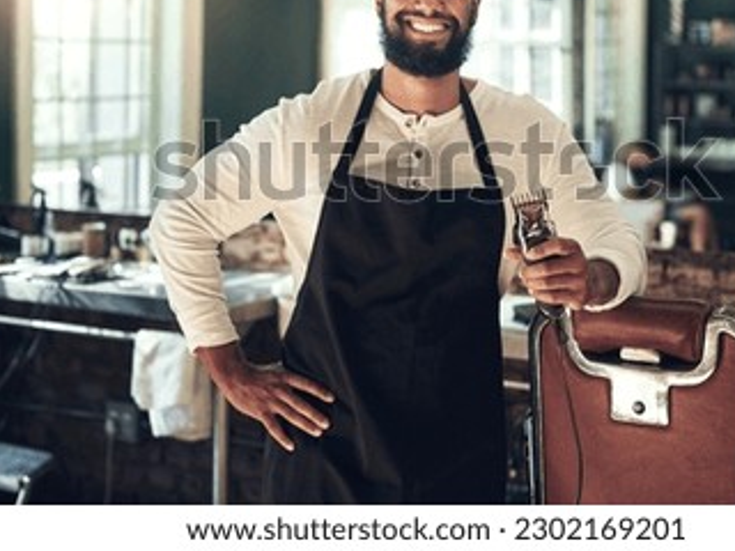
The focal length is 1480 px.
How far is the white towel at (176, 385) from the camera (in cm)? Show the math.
Edge pixels: (171, 331), (171, 438)
Physical size ≈ 26.6 cm
Size in the image = 438 - 331 = 107 px
Depth = focal length * physical size / size in the image = 1480 * 26.6 / 107 = 367.9 cm
